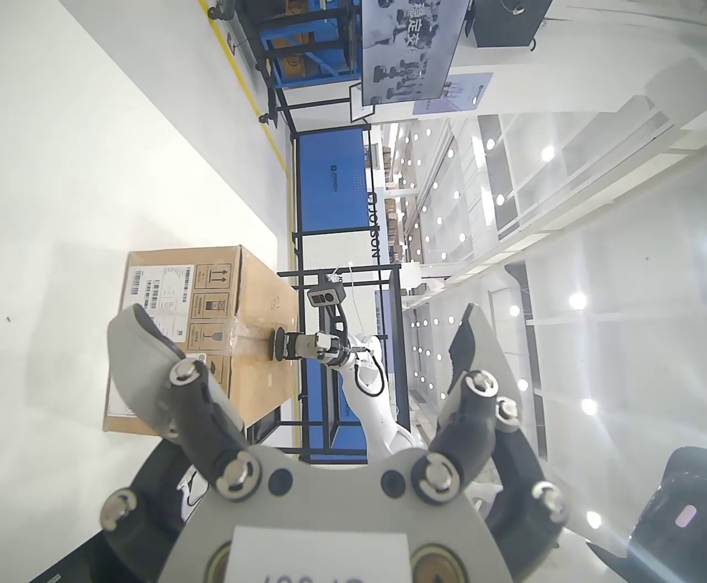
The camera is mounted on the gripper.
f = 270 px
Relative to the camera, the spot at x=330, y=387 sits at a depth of 123 cm.
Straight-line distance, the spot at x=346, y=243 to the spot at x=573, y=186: 359 cm.
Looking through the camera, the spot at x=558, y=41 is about 262 cm away.
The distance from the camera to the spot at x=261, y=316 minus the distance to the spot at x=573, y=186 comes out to -338 cm.
